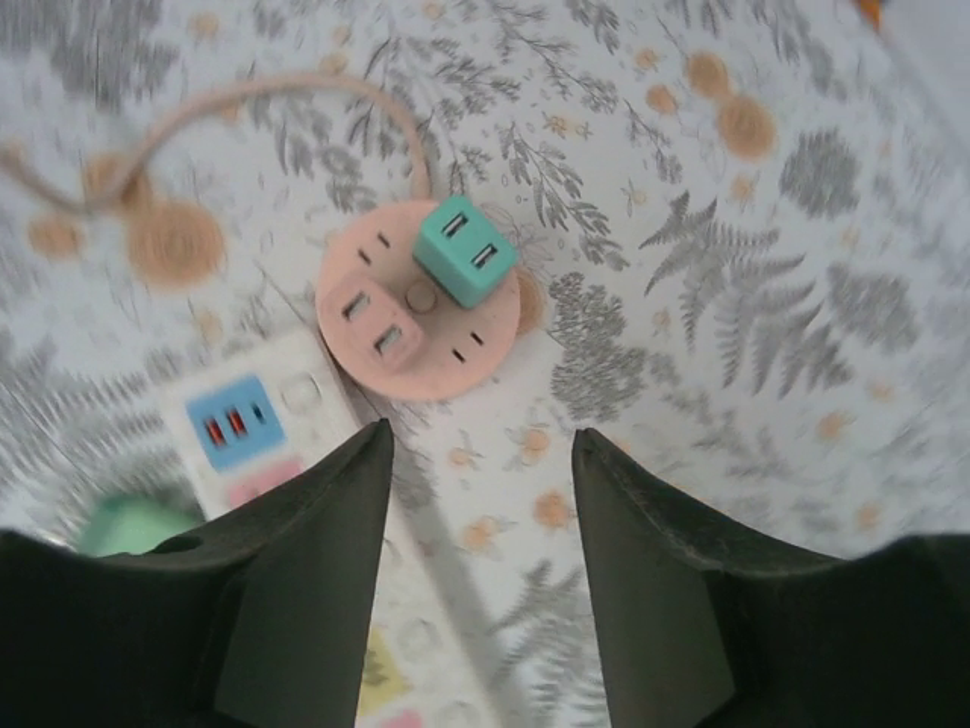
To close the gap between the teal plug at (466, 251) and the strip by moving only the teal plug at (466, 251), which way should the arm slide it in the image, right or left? left
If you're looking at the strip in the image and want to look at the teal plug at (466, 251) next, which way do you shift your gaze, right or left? right
